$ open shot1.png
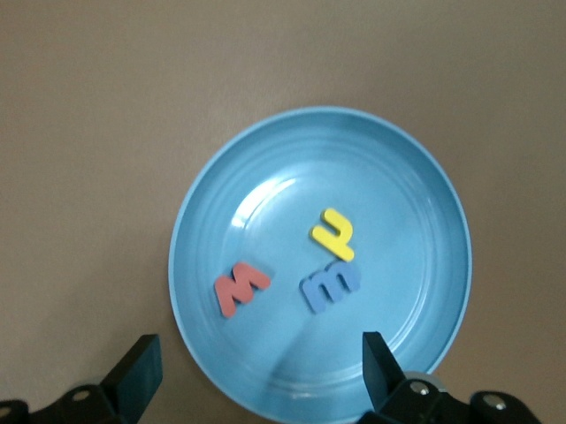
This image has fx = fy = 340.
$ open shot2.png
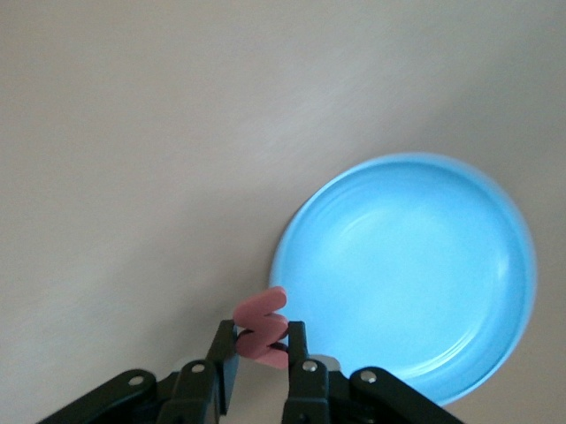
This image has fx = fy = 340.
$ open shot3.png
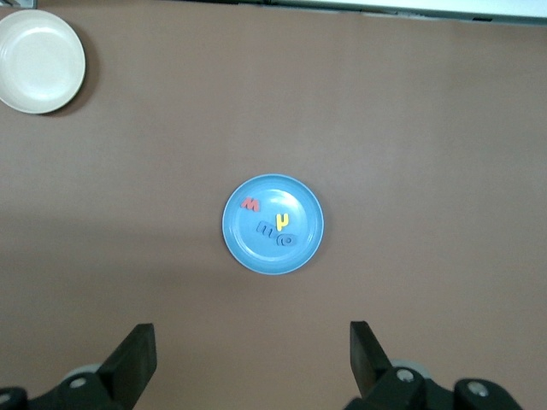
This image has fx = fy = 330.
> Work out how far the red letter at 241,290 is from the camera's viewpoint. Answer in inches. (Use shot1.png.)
8.5
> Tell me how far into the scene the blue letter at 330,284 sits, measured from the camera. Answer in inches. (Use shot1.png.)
9.0
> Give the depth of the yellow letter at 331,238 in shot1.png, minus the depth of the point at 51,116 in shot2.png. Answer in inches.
-1.4
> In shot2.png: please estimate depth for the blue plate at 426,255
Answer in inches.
10.8
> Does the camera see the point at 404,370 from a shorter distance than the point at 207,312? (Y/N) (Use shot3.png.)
Y
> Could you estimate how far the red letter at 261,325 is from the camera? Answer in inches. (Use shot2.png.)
5.9
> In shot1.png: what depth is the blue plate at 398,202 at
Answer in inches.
9.5
